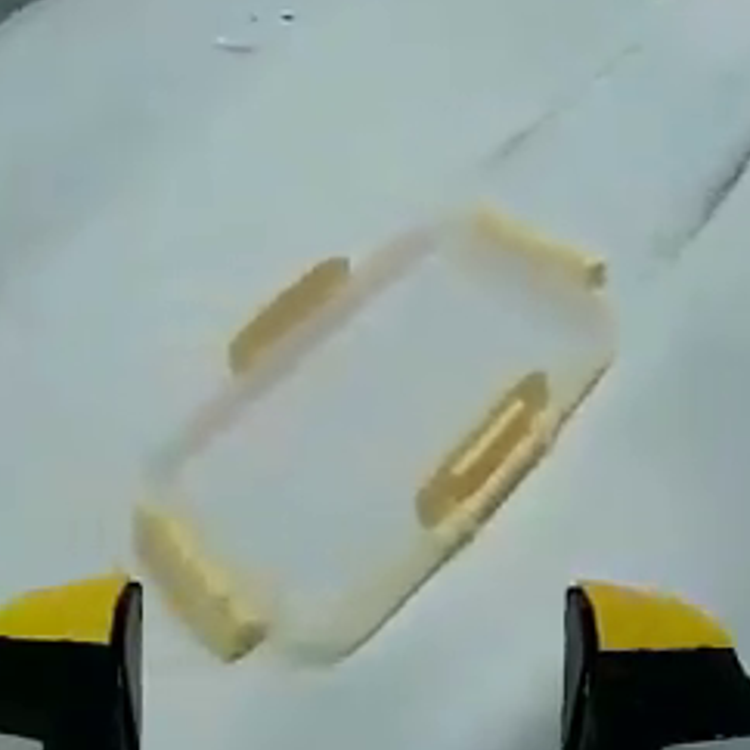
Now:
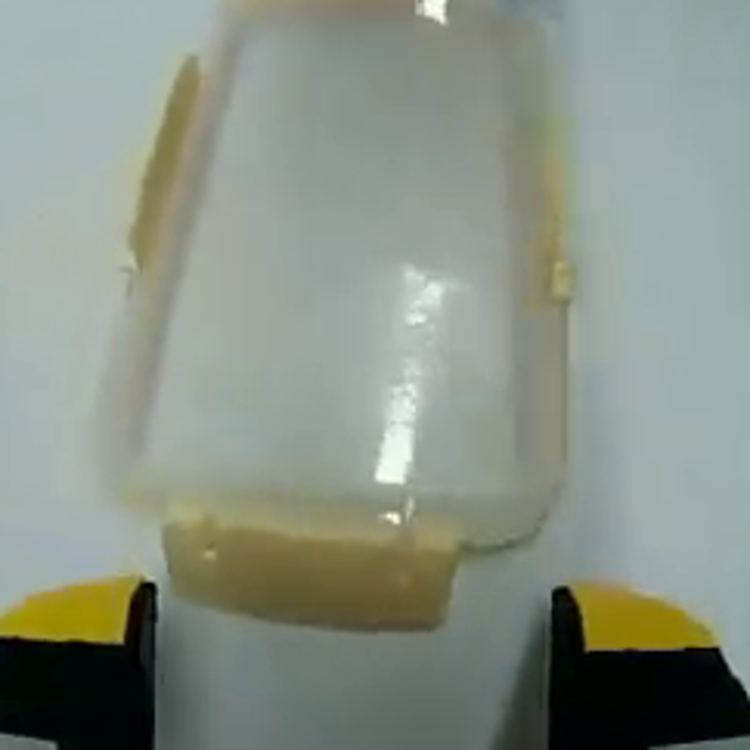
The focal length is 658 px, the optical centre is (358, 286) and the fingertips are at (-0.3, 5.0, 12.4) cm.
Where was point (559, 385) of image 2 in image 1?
[417, 584]
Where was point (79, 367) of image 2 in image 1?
[170, 413]
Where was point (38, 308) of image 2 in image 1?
[176, 365]
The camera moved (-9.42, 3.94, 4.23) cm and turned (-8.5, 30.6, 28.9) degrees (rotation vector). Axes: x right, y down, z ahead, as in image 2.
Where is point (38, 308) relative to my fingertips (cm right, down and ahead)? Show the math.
Same point in image 1: (176, 365)
Lens distortion: too large to triangulate
Depth by eye: about 17.6 cm
Right of the camera: about -9.3 cm
Down from the camera: about 0.6 cm
From the fingertips = (right, down, depth) - fingertips = (-9.3, 0.6, 17.6) - (-0.3, 5.0, 12.4) = (-9.0, -4.4, 5.2) cm
If I closed now, would that point be between the fingertips? no
